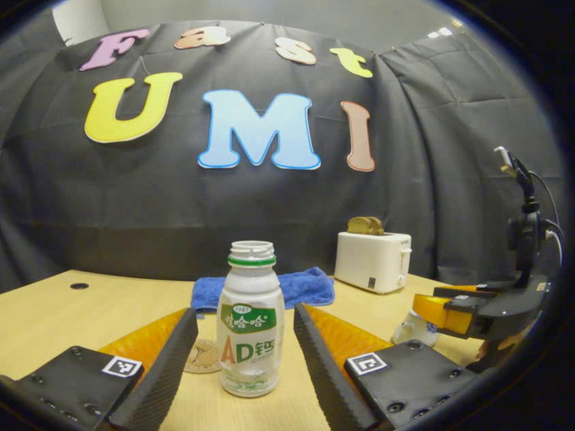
Please compute the straight-line distance between the point at (223, 318) and the point at (386, 308). [millimetres]
Answer: distance from the point at (223, 318) to the point at (386, 308) is roughly 458 mm
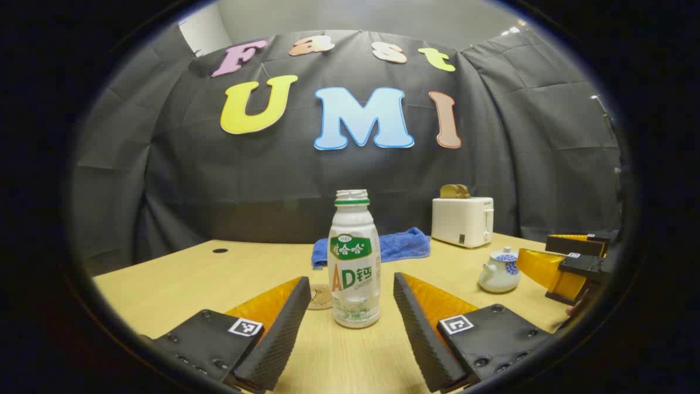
Please compute the straight-line distance between the point at (323, 114) and the point at (299, 127). [millimetres]
Answer: distance from the point at (323, 114) to the point at (299, 127) is roughly 117 mm
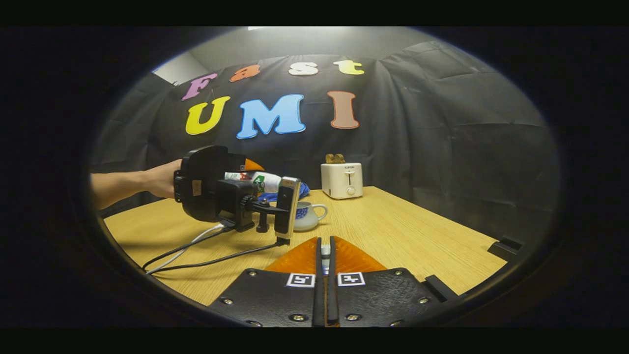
Please compute the straight-line distance between the point at (387, 115) and the point at (218, 120). [millimetres]
Answer: distance from the point at (387, 115) to the point at (218, 120) is roughly 1007 mm
